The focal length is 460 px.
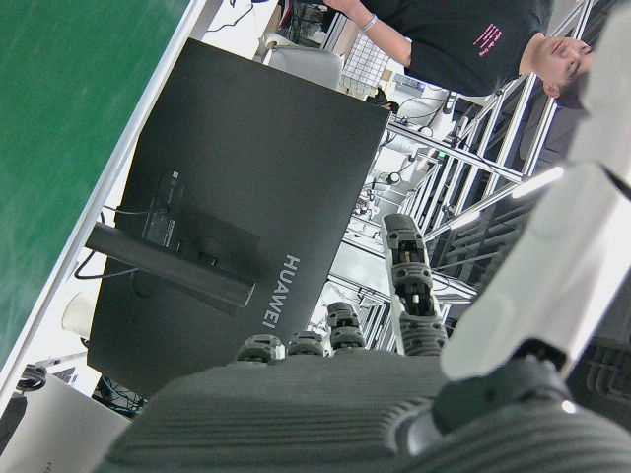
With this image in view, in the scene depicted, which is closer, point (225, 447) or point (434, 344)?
point (225, 447)

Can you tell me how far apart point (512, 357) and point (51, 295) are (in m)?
0.248

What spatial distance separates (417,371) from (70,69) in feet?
0.628

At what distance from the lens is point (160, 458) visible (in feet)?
0.252

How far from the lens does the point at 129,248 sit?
55.7 centimetres

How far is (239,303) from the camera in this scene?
55.6cm

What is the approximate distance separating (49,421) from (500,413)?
2.860 feet

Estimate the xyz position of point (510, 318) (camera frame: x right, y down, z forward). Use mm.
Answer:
(31, 13, 73)

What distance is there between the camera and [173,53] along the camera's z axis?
268 mm

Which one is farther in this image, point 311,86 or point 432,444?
point 311,86

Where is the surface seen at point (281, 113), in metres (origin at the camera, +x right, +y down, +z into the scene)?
(-0.044, -0.159, 0.575)

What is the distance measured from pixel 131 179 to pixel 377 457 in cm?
63.8

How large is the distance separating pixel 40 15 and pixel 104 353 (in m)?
0.656

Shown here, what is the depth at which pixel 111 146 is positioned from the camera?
0.245 m

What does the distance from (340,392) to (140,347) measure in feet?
2.231

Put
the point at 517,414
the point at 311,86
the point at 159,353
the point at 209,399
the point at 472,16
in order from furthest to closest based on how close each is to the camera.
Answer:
1. the point at 472,16
2. the point at 159,353
3. the point at 311,86
4. the point at 209,399
5. the point at 517,414

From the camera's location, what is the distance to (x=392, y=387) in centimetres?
8.7

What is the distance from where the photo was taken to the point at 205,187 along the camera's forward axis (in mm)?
615

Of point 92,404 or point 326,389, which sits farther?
point 92,404

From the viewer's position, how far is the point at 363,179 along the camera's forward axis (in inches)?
22.25

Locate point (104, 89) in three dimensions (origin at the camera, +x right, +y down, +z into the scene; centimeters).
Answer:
(-10.3, -7.3, 22.1)

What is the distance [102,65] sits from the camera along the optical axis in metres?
0.213

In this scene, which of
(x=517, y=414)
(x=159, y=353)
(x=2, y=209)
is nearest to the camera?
(x=517, y=414)
